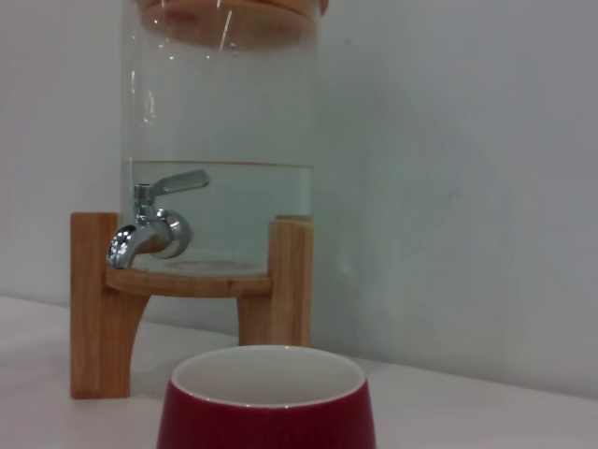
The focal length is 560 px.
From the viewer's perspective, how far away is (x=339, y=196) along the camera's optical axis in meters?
0.561

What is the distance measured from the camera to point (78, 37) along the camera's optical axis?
70.9cm

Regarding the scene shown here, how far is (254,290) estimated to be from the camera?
38.1 centimetres

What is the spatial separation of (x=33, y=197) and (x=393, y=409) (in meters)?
0.581

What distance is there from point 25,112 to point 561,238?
676 millimetres

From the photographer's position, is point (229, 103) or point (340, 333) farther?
point (340, 333)

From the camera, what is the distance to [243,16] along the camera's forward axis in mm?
386

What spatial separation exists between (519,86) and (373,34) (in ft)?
0.467

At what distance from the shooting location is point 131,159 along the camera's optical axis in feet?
1.312

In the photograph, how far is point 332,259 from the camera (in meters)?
0.570

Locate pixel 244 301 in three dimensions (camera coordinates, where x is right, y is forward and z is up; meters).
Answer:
(-0.044, 0.407, -0.054)

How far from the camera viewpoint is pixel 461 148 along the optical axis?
0.505m

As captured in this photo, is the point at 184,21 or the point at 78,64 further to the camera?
the point at 78,64

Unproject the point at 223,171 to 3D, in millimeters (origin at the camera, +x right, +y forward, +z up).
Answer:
(-56, 385, 38)

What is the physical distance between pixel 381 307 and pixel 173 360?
0.205 meters

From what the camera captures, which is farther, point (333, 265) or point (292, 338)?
point (333, 265)

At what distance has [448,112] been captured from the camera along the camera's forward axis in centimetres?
50.7
